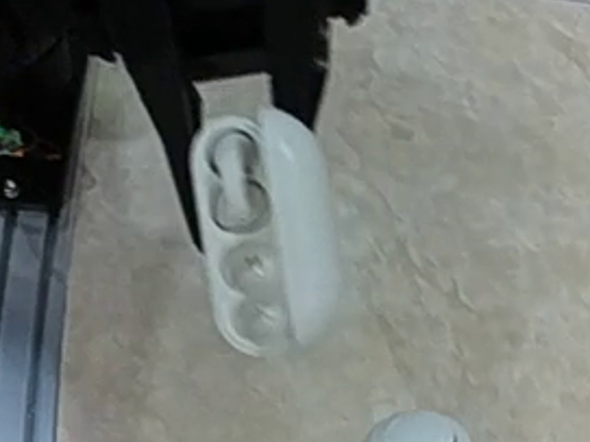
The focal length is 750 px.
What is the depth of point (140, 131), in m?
0.515
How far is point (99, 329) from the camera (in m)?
0.427
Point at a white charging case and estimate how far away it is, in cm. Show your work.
Position in the image: (262, 197)
Opposite edges: (250, 121), (286, 351)
Apparent size = sqrt((286 - 250)**2 + (351 - 121)**2) = 233 px
Real size ~ 6.4 cm
Depth = focal length * real size / apparent size = 750 * 6.4 / 233 = 20.6 cm
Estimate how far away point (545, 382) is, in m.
0.483
